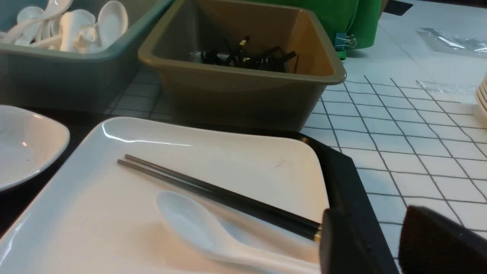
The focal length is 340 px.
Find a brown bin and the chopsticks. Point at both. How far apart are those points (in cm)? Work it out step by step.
Brown bin: at (243, 95), depth ≈ 38.5 cm
Chopsticks: at (221, 194), depth ≈ 31.8 cm
Gap in the image plane ≈ 10.2 cm
Depth gap = 38.5 − 31.8 = 6.7 cm
Total distance = √(gap in the image plane² + depth gap²) = √(10.2² + 6.7²) = 12.2 cm
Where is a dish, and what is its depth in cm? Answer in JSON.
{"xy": [22, 140], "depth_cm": 34.9}
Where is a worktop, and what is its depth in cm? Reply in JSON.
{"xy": [418, 152], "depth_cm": 42.2}
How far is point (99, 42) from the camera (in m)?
0.444
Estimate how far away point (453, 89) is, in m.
0.591
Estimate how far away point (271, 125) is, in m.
0.423
